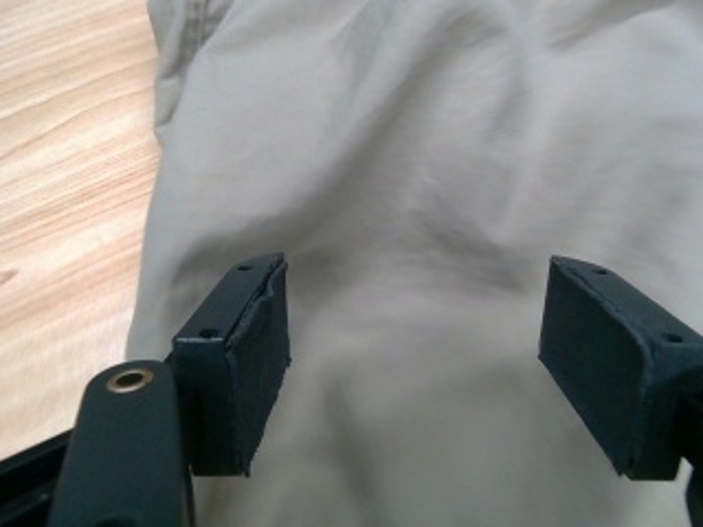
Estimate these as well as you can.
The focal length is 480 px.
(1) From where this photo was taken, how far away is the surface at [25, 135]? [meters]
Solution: About 0.183 meters.
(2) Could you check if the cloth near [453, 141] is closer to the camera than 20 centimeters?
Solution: yes
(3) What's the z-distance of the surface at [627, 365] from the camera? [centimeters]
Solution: It's roughly 7.1 centimeters from the lens.
